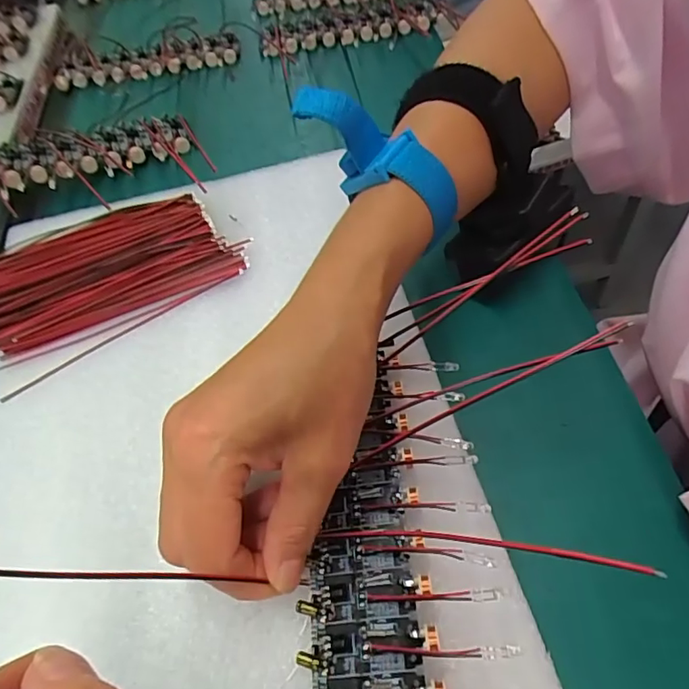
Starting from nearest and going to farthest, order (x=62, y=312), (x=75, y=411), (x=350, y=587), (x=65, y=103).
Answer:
(x=350, y=587), (x=75, y=411), (x=62, y=312), (x=65, y=103)

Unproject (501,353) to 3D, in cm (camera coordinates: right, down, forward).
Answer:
(7.8, 0.5, 26.5)

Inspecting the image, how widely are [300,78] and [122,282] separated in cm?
24.0

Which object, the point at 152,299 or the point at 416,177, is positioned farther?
the point at 152,299

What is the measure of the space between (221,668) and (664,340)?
0.747ft

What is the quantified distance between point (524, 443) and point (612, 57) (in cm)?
17.0

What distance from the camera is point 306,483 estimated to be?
169mm

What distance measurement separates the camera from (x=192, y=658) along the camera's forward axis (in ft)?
0.606

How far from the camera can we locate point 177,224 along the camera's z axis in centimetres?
29.8

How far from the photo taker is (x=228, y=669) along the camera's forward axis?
182 mm

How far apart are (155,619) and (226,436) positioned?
0.291 ft

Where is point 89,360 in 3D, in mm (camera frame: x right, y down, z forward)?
(-128, 8, 268)

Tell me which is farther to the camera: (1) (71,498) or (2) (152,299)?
(2) (152,299)

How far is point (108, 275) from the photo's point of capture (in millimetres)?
288

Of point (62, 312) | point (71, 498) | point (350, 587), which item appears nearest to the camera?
point (350, 587)

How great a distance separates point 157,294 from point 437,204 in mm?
159

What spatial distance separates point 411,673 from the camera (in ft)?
0.559

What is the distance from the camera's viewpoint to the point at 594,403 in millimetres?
225

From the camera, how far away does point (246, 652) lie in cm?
18.4

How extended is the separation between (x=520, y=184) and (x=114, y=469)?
0.220 metres

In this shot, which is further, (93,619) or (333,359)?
(93,619)

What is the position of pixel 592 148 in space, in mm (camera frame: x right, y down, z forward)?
(121, -95, 259)

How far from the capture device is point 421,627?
17.7cm
